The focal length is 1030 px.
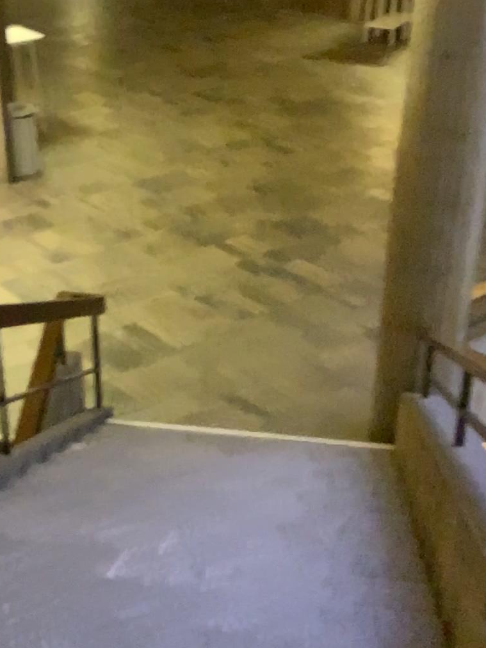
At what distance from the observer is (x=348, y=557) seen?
3893mm

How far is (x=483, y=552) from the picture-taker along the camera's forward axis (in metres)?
2.69

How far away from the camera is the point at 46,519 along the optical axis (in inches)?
163

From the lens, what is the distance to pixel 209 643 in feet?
9.56

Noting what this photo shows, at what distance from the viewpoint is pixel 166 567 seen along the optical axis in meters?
3.62

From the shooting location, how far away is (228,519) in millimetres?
4335
